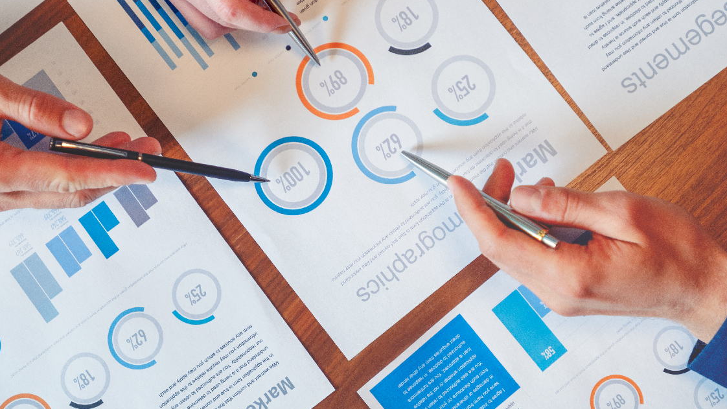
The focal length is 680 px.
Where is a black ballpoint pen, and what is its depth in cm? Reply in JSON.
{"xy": [152, 161], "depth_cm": 40.4}
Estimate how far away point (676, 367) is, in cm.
44.0
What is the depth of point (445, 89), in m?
0.45
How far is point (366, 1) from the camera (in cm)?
45.5
